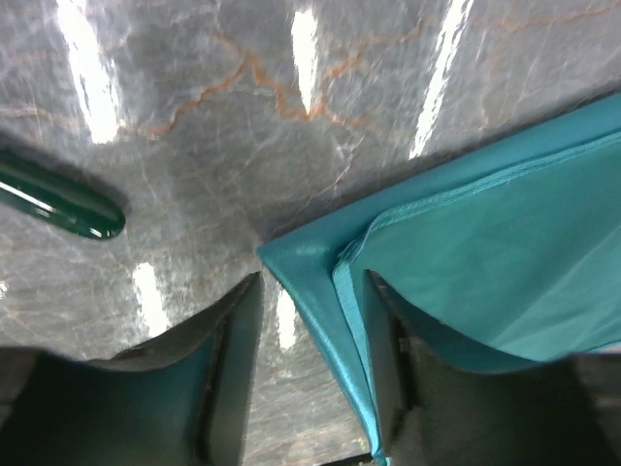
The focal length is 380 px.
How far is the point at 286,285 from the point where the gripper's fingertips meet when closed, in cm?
1.1

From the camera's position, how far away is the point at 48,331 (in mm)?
153

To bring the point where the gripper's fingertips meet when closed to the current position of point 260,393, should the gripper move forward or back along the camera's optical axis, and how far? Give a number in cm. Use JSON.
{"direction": "forward", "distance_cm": 7.3}

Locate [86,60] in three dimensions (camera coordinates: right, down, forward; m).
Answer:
(-0.061, -0.046, 0.100)

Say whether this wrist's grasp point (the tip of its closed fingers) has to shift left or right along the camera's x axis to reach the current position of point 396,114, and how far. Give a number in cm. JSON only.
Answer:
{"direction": "right", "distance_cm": 3.0}

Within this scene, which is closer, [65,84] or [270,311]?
[65,84]

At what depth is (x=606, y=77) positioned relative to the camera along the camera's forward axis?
0.488 ft

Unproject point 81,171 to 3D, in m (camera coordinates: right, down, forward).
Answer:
(-0.073, -0.020, 0.117)

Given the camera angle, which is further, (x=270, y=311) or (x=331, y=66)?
(x=270, y=311)

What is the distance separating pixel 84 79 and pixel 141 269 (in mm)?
71

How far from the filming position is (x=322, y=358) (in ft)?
0.71

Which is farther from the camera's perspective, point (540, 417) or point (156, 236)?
point (156, 236)

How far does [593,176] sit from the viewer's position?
0.17m

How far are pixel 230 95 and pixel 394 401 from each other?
9.7cm

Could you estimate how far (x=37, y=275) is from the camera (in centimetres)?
13.6

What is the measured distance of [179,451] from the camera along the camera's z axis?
0.07 meters

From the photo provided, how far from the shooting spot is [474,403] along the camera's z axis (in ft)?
0.16

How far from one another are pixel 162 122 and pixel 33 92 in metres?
0.03

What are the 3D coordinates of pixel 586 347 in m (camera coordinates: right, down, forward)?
(0.212, 0.088, 0.294)

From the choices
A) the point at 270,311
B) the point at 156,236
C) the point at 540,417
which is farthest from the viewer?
the point at 270,311

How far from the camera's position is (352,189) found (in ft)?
0.49

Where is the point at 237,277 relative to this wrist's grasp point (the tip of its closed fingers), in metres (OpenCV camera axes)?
(-0.032, -0.001, 0.012)

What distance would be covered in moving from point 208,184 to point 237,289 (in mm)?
38

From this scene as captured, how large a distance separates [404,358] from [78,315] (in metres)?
0.14

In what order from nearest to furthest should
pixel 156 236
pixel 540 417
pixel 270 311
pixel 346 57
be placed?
pixel 540 417
pixel 346 57
pixel 156 236
pixel 270 311

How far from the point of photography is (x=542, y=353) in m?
0.28

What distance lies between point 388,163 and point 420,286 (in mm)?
75
